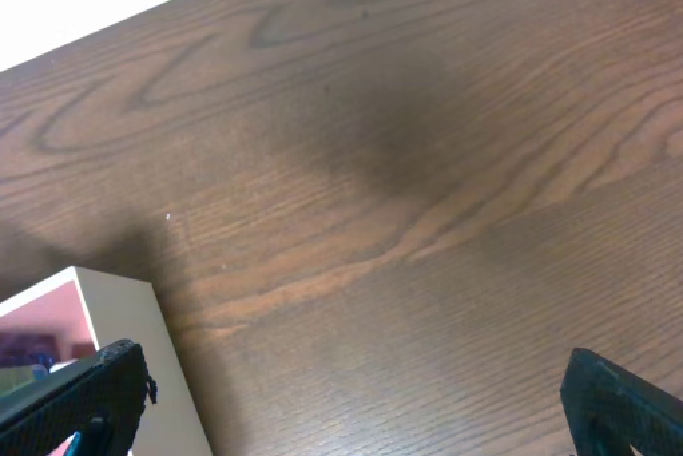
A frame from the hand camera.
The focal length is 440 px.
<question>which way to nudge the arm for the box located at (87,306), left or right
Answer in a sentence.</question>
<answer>To bring the tool in line with the box located at (87,306), nudge it left.</answer>
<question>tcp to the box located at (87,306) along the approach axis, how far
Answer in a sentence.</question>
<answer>Along the tool axis, the box located at (87,306) sits beyond the tool tip by 16 cm.</answer>
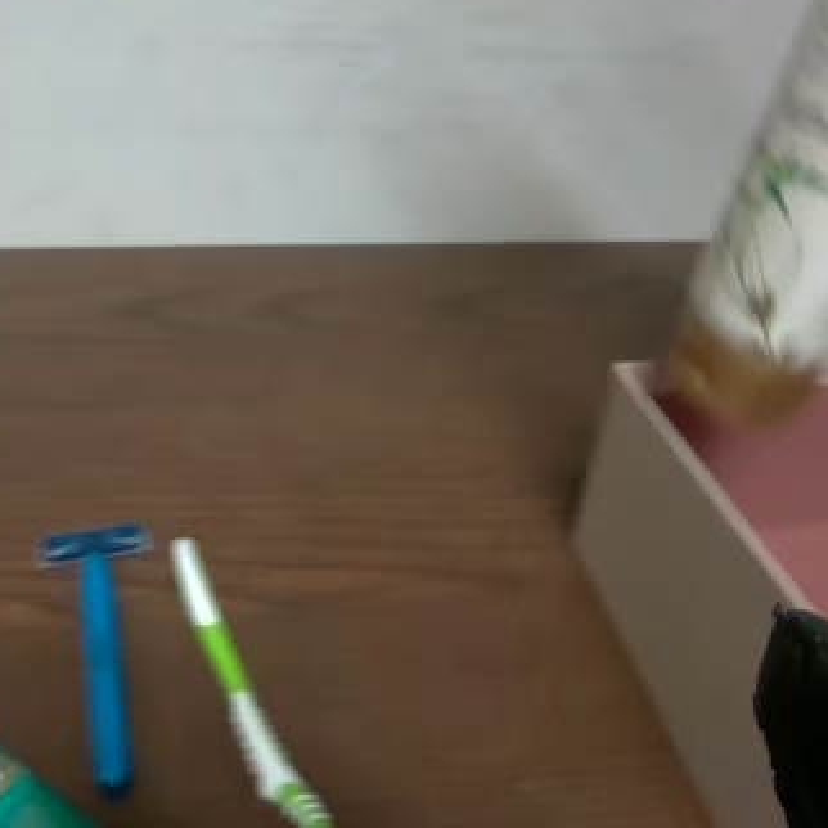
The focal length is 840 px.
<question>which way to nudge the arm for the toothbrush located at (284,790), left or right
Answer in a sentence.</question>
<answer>To bring the tool in line with the toothbrush located at (284,790), nudge it left.</answer>
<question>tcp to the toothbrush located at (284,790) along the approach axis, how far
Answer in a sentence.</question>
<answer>Along the tool axis, the toothbrush located at (284,790) sits beyond the tool tip by 10 cm.</answer>
